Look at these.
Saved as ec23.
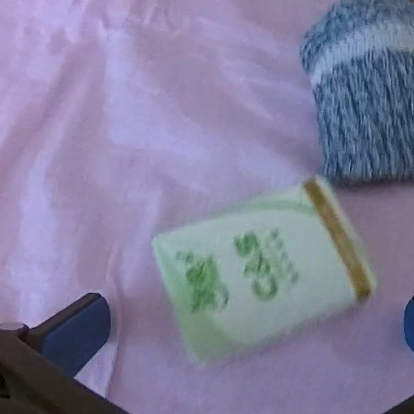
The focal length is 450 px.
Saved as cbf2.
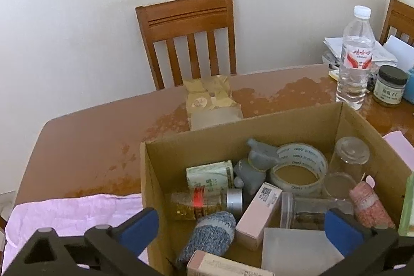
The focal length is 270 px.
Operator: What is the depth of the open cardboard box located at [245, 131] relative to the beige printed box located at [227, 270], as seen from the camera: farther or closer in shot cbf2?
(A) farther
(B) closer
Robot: A
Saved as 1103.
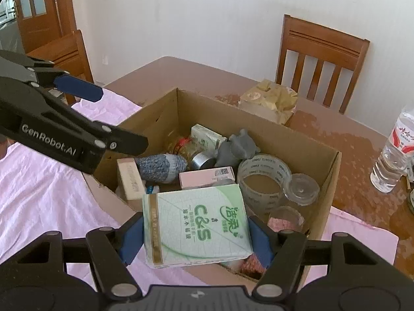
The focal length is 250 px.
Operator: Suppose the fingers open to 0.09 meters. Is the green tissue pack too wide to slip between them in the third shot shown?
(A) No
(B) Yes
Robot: A
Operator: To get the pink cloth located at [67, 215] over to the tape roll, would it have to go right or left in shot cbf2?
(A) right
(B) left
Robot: A
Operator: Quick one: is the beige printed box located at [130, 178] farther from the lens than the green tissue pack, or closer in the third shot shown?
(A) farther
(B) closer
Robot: A
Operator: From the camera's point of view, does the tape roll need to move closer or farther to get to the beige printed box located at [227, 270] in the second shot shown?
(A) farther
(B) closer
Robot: B
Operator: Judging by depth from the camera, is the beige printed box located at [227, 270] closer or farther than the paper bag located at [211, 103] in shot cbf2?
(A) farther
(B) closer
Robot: B
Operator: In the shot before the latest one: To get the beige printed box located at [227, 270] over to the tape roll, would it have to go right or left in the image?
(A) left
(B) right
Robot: B
